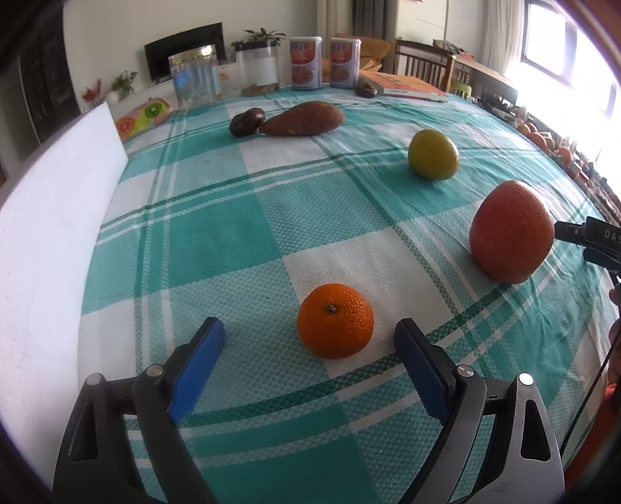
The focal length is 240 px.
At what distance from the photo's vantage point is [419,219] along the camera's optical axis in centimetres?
16.4

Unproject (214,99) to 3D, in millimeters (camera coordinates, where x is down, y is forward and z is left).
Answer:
(-296, 357, 175)

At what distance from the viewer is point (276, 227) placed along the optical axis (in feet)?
0.52

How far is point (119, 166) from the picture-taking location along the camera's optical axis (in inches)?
8.62

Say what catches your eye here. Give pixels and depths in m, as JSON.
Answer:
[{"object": "small dark fruit", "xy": [247, 121], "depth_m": 0.237}, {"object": "desk", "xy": [217, 240], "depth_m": 0.152}, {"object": "yellow fruit", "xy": [432, 154], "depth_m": 0.171}, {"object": "red-orange mango", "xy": [511, 231], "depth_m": 0.097}, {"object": "long brown sweet potato", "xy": [304, 118], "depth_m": 0.229}]

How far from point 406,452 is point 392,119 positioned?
1.227 ft

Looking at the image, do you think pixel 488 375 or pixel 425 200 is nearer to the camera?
pixel 488 375

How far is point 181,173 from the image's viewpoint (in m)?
0.21

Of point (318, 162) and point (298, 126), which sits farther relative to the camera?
point (298, 126)

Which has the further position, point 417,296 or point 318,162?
point 318,162

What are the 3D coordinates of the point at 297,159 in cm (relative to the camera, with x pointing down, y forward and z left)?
(-9.2, 21.3, 0.9)

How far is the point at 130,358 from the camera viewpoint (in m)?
0.10

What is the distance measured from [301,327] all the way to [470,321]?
9.9cm

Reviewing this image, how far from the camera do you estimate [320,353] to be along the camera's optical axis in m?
0.10

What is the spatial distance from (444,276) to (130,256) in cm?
22.0

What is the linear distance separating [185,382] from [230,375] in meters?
0.04

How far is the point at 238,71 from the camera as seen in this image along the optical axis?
0.36 metres

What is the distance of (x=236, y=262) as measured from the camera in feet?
0.46
